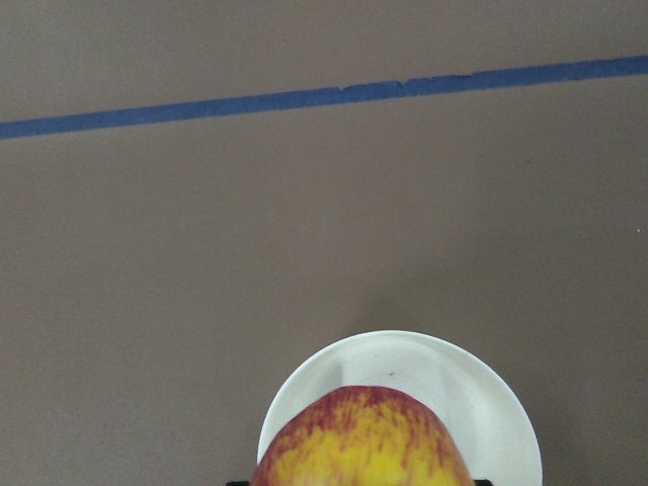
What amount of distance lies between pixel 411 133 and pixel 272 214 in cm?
8.7

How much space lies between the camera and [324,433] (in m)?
0.155

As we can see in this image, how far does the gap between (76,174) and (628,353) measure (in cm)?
31.6

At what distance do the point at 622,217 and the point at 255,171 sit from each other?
0.193 metres

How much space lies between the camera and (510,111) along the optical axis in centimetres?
24.6

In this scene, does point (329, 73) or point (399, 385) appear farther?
point (329, 73)

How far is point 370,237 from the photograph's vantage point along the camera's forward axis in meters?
0.253

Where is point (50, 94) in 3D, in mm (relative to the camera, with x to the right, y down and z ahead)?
(-161, -89, 276)

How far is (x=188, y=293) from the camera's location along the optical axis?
26.5cm

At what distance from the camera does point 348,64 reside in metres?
0.256

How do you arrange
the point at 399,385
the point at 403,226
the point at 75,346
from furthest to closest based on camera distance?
1. the point at 75,346
2. the point at 403,226
3. the point at 399,385

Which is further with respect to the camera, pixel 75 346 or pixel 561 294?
pixel 75 346

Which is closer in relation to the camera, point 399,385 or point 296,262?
point 399,385

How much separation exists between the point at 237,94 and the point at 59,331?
0.172 meters

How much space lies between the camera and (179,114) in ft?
0.876

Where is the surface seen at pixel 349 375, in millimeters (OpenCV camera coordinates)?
(13, 64, 230)

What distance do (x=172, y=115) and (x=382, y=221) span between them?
13.3 centimetres

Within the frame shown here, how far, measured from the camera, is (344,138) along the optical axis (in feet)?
0.839

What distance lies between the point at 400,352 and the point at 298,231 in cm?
8.4

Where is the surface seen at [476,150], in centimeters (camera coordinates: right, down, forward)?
(8.0, -5.0, 24.8)

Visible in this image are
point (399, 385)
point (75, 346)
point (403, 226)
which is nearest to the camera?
point (399, 385)

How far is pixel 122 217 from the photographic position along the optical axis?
0.886 feet

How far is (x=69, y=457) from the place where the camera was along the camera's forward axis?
271 millimetres
